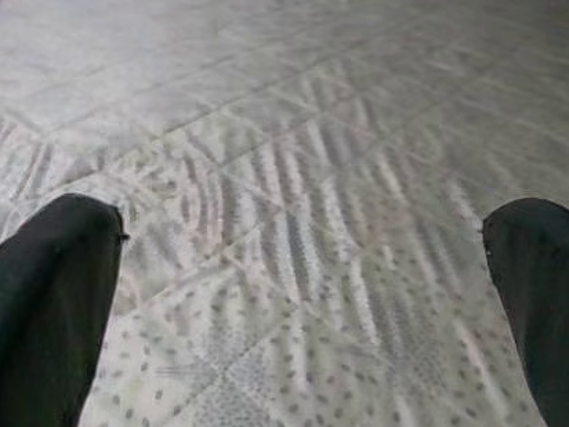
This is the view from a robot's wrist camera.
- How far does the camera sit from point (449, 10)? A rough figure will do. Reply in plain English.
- About 1115mm from the camera.
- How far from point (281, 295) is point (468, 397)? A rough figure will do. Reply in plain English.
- It's about 175mm.
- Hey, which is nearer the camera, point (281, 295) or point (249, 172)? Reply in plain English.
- That's point (281, 295).
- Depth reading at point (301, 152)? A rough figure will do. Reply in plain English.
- 689mm.
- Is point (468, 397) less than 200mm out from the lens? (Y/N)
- N.
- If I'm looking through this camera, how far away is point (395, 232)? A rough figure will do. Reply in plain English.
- Around 595mm.
